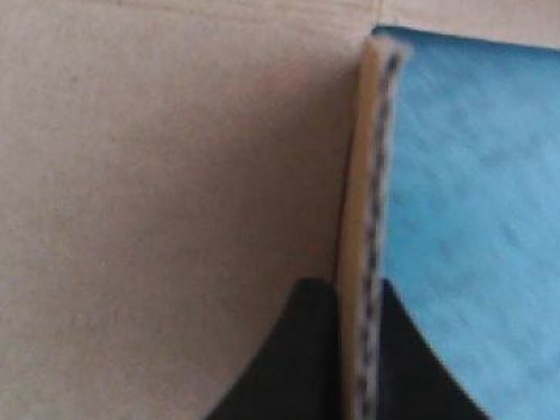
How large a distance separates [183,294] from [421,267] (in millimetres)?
54

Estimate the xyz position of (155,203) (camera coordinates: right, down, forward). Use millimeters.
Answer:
(-27, -2, 173)

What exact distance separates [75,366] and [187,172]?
5.0 centimetres

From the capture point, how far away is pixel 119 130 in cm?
17.0

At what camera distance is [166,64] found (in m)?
0.168

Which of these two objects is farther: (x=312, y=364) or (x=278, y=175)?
(x=278, y=175)

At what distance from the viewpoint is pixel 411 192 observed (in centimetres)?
17.3

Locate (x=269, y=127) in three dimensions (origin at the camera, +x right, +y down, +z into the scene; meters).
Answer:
(-0.002, -0.018, 0.171)

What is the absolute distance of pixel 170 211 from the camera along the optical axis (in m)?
0.173

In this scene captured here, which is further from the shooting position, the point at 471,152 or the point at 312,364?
the point at 471,152

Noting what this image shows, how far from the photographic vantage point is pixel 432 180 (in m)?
0.173

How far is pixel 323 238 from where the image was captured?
17.5cm

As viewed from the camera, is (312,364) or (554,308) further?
(554,308)

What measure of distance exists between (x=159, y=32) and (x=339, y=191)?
0.173ft

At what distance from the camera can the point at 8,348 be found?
0.178m

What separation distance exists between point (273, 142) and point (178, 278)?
1.45 inches

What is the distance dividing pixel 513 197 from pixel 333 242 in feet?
0.140

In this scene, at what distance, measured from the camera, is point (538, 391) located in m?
0.182

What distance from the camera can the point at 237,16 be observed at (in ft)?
0.547

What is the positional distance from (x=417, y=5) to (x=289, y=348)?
98 mm

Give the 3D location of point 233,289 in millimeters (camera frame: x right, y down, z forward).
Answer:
(-10, 18, 177)
